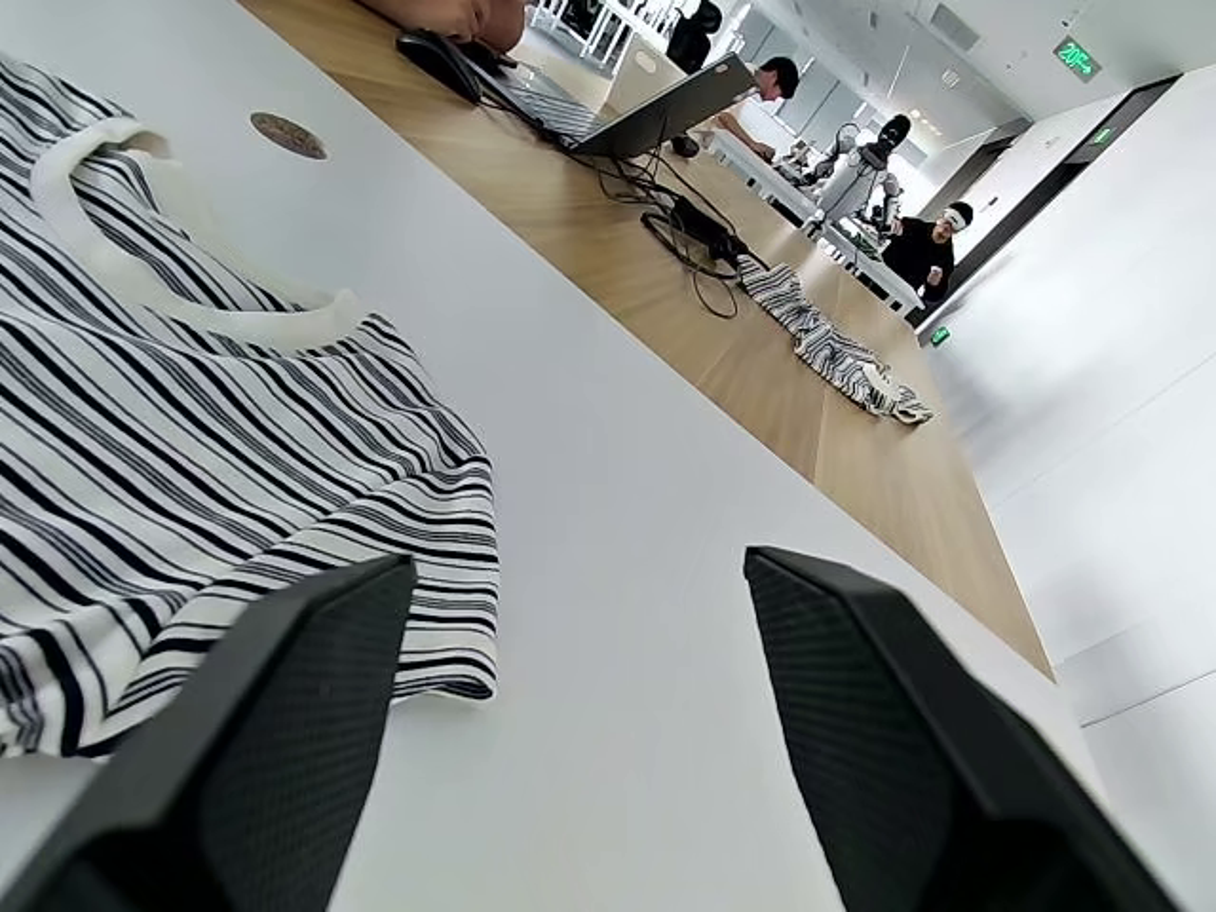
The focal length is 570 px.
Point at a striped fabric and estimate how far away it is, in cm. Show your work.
Position in the image: (829, 352)
Endpoints: (740, 259), (906, 423)
Apparent size = sqrt((906 - 740)^2 + (423 - 259)^2) = 233 px
True size: about 32.8 cm
Depth = focal length * true size / apparent size = 570 * 32.8 / 233 = 80.2 cm
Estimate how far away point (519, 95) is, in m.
0.732
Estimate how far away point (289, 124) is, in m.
0.376
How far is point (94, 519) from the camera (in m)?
0.155
